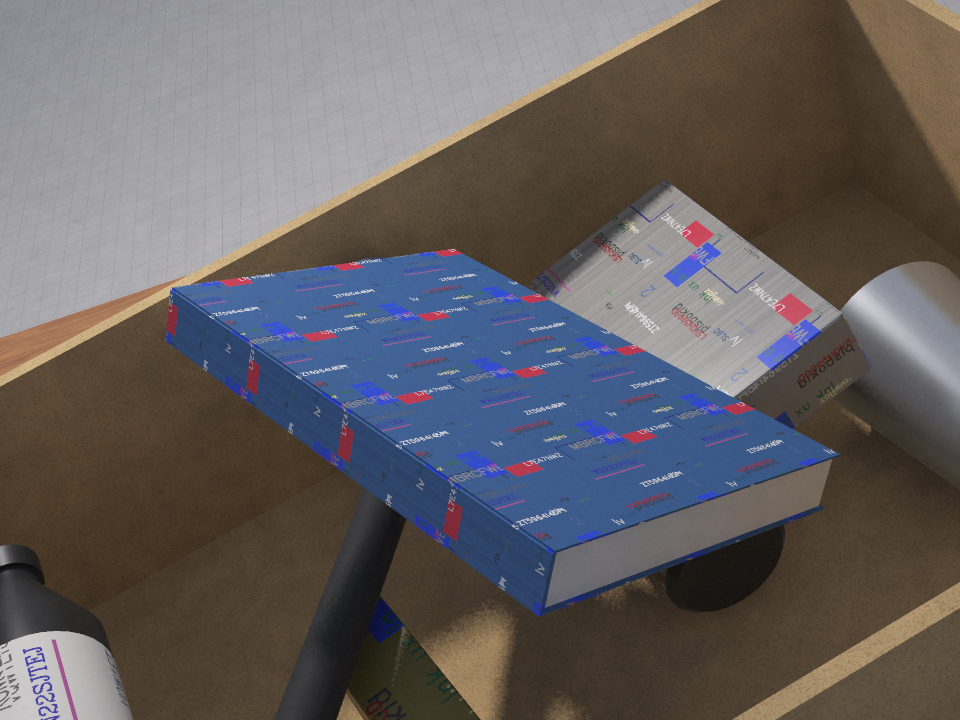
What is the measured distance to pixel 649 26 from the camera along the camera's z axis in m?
2.789

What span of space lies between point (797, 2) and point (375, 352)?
363 mm

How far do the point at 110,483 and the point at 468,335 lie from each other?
0.884 feet

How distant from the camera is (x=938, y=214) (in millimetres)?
842

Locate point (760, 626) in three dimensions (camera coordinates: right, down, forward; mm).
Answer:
(136, 130, 714)

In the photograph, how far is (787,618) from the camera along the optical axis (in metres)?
0.713

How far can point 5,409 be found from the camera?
30.04 inches

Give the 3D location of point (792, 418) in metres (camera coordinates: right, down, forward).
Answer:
(0.143, 0.027, 0.672)

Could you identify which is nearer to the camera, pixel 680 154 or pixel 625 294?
pixel 625 294

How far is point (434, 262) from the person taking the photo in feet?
2.413

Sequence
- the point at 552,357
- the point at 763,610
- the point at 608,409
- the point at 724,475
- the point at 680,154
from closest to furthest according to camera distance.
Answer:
the point at 724,475 → the point at 608,409 → the point at 552,357 → the point at 763,610 → the point at 680,154

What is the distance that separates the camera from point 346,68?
302.1cm

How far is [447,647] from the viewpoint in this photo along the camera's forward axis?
2.502 feet

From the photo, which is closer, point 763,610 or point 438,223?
point 763,610

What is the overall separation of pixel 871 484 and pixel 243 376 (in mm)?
335

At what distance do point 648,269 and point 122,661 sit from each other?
1.200ft

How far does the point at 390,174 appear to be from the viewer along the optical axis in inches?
30.82
